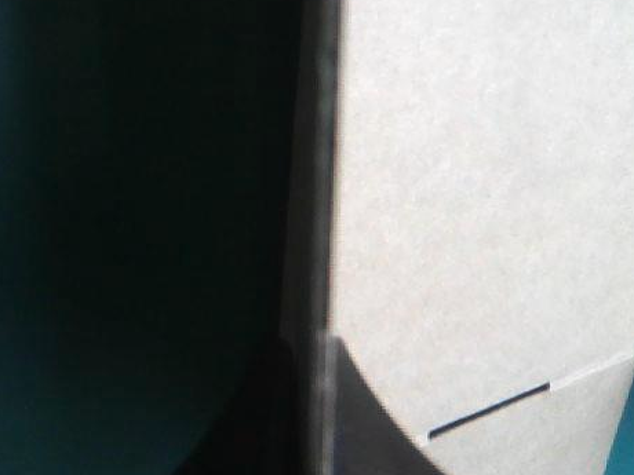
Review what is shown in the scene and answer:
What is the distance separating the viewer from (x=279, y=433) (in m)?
0.09

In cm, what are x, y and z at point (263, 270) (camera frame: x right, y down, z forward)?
(-1.3, 0.8, 16.1)

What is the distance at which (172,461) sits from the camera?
0.17m

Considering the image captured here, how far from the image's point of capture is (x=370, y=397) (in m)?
0.10

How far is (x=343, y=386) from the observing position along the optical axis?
97 mm

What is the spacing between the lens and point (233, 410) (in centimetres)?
9.2

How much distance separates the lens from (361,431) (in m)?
0.09

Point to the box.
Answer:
[494,189]

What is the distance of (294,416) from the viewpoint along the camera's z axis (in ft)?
0.32

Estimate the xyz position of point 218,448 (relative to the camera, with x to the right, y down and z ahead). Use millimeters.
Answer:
(-12, 25, 83)

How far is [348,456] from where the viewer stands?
8.1 centimetres
